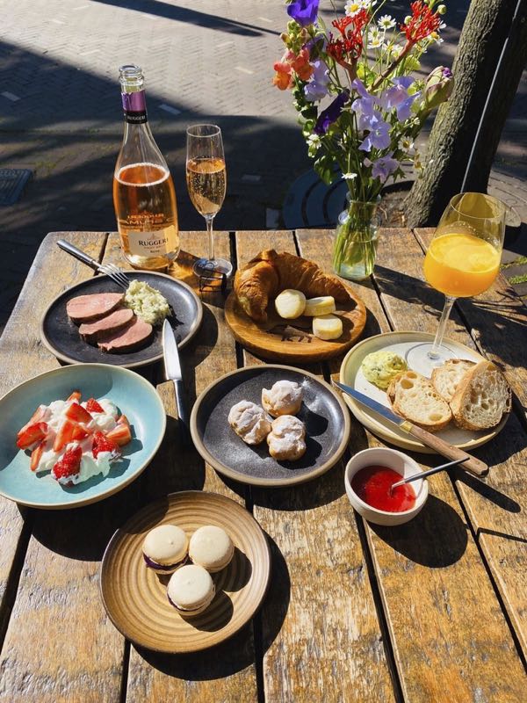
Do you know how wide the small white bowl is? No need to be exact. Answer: Around 4 in
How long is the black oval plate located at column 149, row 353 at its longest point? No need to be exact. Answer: Around 9 in
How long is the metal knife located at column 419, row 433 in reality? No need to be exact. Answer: Around 8 in
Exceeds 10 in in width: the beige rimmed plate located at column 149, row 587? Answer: Nope
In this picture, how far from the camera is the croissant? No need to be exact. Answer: Around 45 in
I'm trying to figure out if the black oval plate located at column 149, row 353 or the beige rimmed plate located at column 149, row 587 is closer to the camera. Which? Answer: The beige rimmed plate
